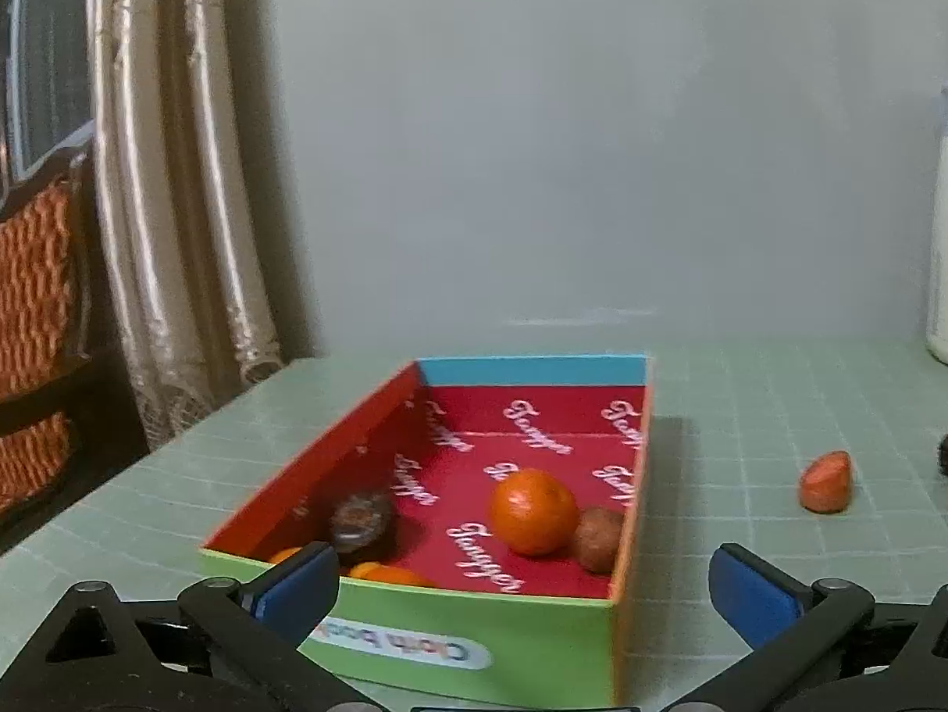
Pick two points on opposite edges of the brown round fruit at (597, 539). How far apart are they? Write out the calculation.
Physical span: about 2.9 cm
Edge pixels: (590, 571), (604, 508)
Span in the image = sqrt((604 - 590)^2 + (571 - 508)^2) = 65 px
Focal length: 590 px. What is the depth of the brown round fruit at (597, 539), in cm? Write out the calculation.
Depth = focal length * physical span / span in the image = 590 * 2.9 / 65 = 26.3 cm
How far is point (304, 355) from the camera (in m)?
0.777
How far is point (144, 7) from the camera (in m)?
0.492
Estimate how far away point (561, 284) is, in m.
0.633
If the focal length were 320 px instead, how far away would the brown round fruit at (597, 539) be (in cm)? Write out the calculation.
Depth = focal length * physical span / span in the image = 320 * 2.9 / 65 = 14.3 cm
